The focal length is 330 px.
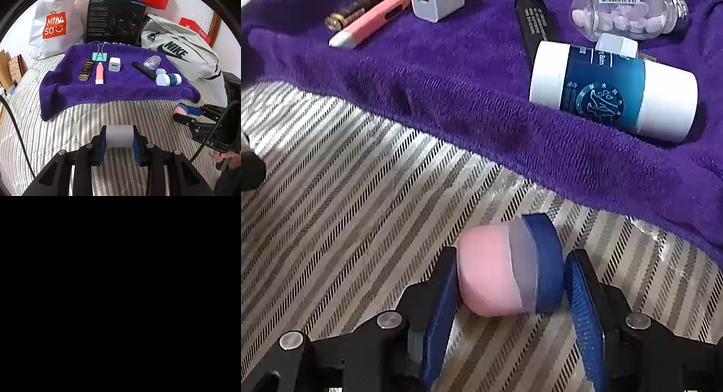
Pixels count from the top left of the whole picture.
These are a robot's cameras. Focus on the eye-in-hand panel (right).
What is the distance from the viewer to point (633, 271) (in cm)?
12.1

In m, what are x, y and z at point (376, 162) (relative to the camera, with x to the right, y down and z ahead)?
(-0.052, -0.016, 0.157)

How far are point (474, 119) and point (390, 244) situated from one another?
0.062m

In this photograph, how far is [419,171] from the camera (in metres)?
0.152

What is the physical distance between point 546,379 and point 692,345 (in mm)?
56

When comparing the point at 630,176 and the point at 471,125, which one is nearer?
the point at 630,176

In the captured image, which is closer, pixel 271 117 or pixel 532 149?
pixel 532 149

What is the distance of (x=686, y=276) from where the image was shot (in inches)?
4.56

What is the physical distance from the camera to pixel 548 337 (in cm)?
11.1

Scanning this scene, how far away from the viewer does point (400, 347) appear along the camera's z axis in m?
0.074

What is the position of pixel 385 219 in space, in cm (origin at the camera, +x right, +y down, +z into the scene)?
(-4.2, 1.1, 14.1)

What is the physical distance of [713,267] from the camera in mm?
115

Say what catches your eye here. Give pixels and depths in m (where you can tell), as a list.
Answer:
- clear bottle [626,12]
- purple towel [452,86]: 0.126 m
- pink-and-blue jar [507,274]: 0.105 m

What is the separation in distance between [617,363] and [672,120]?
0.342 ft

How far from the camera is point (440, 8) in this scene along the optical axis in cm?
20.1

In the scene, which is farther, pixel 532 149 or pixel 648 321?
pixel 532 149

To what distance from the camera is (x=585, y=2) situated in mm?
174

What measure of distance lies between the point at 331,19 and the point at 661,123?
0.243 metres
